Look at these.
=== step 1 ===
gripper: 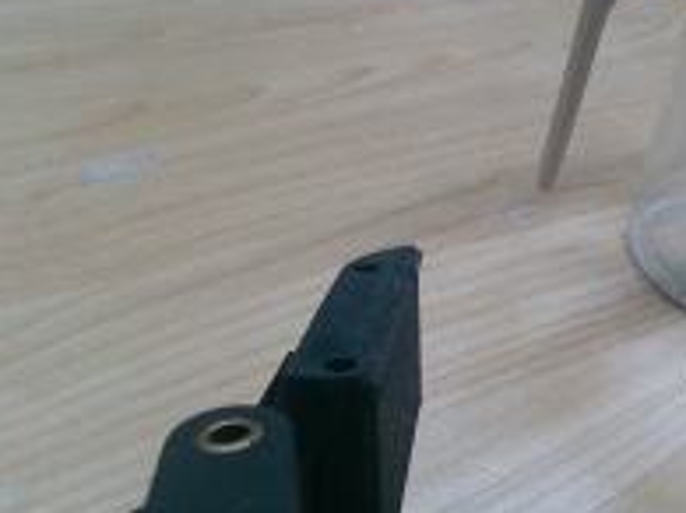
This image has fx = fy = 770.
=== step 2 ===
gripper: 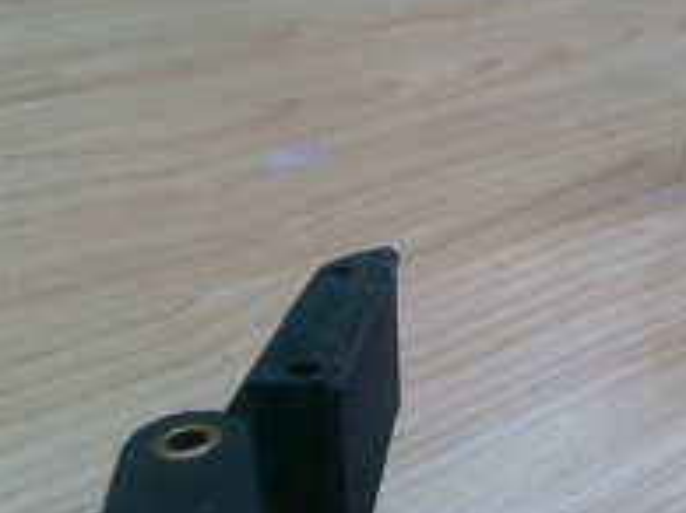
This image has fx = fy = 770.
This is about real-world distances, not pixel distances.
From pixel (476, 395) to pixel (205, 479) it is five inches.
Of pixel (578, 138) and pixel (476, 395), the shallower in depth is pixel (476, 395).
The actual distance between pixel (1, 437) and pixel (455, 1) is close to eleven inches.
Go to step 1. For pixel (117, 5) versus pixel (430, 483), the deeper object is pixel (117, 5).
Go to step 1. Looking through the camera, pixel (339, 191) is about ten inches away.
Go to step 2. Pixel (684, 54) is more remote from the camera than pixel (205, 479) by eleven inches.
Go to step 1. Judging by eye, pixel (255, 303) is eight inches from the camera.
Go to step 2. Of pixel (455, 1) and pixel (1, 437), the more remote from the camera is pixel (455, 1).
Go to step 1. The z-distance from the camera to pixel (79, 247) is nine inches.
